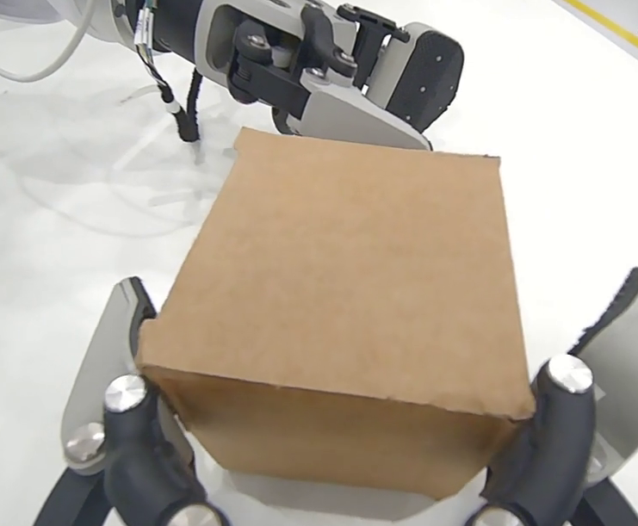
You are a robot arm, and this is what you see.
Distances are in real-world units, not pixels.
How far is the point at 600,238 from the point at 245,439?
19.6 centimeters
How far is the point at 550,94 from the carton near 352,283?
28.8 centimeters
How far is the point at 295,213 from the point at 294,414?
5.0 centimeters
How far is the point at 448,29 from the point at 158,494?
42.0 centimeters
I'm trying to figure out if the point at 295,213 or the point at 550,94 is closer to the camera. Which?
the point at 295,213
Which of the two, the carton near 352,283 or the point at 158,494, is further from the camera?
the carton near 352,283
